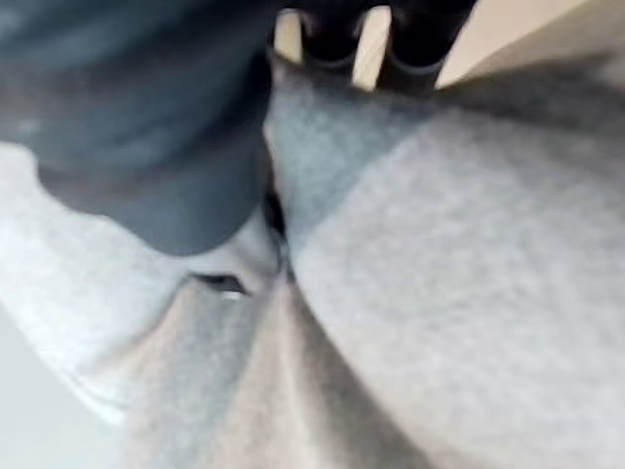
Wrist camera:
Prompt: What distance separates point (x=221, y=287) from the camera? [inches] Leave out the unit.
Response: 4.4

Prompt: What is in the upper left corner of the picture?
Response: Dark, folded cloth-like material

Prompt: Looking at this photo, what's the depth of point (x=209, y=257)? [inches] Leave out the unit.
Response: 3.9

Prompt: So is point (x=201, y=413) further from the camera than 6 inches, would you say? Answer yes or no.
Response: no

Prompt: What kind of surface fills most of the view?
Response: Most of the view is a soft, pale surface with folds and creases.

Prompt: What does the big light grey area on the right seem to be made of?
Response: It seems to be made of woven fabric.

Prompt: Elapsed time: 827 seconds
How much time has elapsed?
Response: The elapsed time is 827 seconds.

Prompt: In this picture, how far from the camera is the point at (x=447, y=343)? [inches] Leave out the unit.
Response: 3.5

